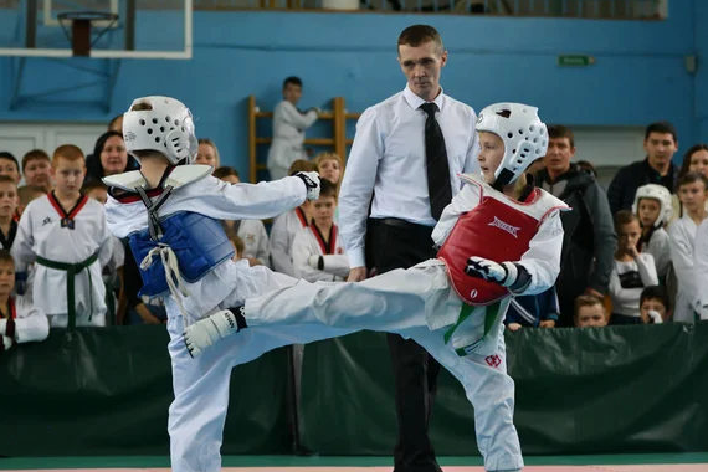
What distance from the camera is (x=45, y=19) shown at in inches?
437

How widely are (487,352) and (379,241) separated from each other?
1109 millimetres

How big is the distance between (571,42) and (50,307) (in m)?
9.96

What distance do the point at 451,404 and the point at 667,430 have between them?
1.52 meters

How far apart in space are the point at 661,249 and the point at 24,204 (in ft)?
16.5

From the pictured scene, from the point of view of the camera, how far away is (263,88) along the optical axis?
578 inches

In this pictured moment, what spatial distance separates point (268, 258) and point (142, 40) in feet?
12.9

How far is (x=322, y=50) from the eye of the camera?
14803 millimetres

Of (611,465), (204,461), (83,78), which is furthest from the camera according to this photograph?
(83,78)

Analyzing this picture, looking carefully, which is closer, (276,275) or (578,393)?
(276,275)

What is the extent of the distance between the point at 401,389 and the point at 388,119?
1.38 meters

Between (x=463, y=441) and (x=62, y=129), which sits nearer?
(x=463, y=441)

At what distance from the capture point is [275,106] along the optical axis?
1460 centimetres

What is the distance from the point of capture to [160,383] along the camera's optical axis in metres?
7.45

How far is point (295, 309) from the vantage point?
4.51 m

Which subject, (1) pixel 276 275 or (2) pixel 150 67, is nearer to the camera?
(1) pixel 276 275

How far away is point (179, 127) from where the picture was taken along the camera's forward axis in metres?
4.69

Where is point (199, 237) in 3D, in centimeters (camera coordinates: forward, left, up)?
(462, 65, -1)

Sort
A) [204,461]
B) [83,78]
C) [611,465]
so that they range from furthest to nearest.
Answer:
[83,78] → [611,465] → [204,461]

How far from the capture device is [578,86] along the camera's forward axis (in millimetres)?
15472

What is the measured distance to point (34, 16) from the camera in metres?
11.2

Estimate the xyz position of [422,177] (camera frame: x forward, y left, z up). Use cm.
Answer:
(552, -35, 30)

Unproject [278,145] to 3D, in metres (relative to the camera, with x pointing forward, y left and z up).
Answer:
(14.09, 0.97, 1.16)
